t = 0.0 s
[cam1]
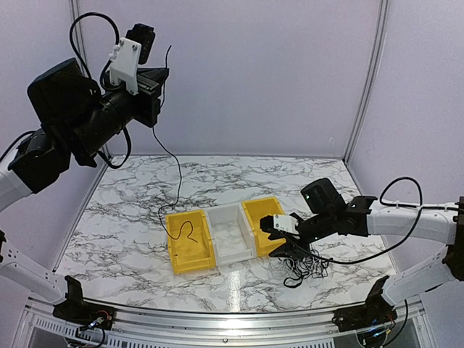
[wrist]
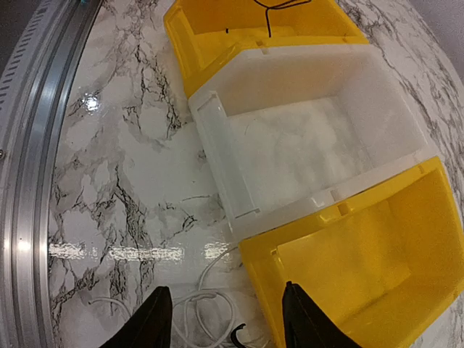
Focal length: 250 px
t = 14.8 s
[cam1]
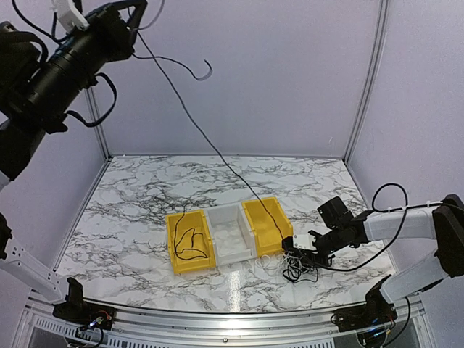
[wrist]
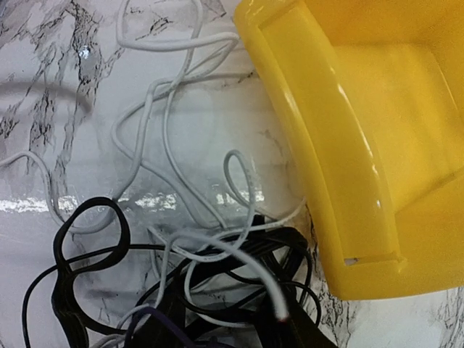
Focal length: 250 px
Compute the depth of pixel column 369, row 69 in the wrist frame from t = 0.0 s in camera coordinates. Estimated at 19.9 cm.
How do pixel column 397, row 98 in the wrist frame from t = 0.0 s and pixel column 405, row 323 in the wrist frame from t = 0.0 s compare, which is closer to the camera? Pixel column 405, row 323 in the wrist frame from t = 0.0 s.
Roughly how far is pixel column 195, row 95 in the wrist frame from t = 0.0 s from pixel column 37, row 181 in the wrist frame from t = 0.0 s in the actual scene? Looks like 17.2 cm.
